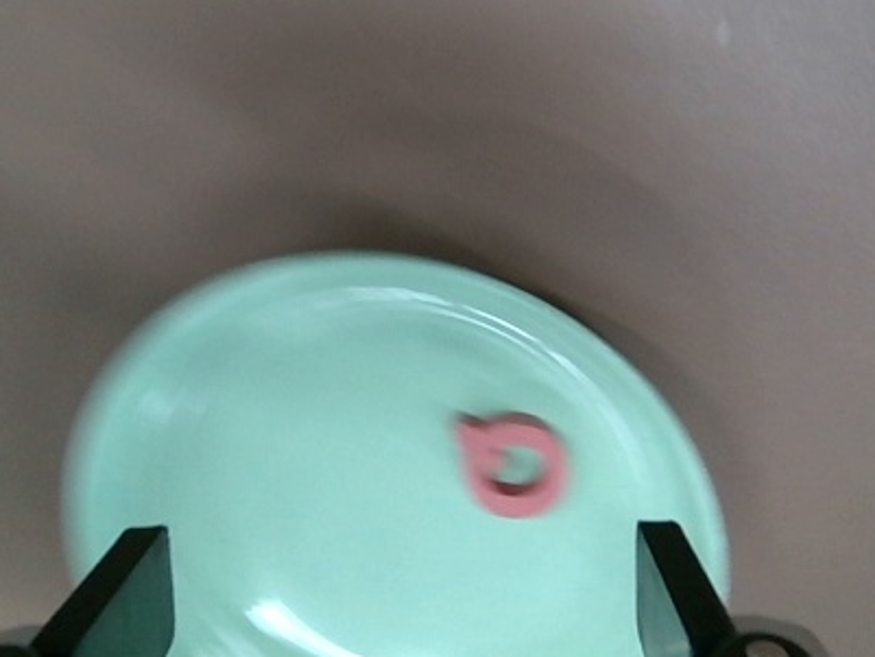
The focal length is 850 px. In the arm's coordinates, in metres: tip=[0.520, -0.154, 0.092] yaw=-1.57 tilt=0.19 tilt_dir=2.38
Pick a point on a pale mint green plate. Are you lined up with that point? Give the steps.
Pale mint green plate: at (369, 614)
Where the gripper would land: (461, 355)
Gap right in the picture ≈ -0.032 m
Gap up in the picture ≈ -0.095 m
Picture right, in the arm's axes = (cos(yaw), sin(yaw)) = (cos(-1.57), sin(-1.57)) = (0.001, -1.000)
Picture up, in the arm's axes = (-sin(yaw), cos(yaw)) = (1.000, 0.001)
Move = gap right · picture right + gap up · picture up = -0.032 · (0.001, -1.000) + (-0.095) · (1.000, 0.001) = (-0.095, 0.032) m
Target = tip + move = (0.520, -0.154) + (-0.095, 0.032) = (0.425, -0.122) m
Distance to move = √((-0.095)² + 0.032²) = 0.100 m
Lined up (within 0.02 m)? 0.100 ≥ 0.02, so no
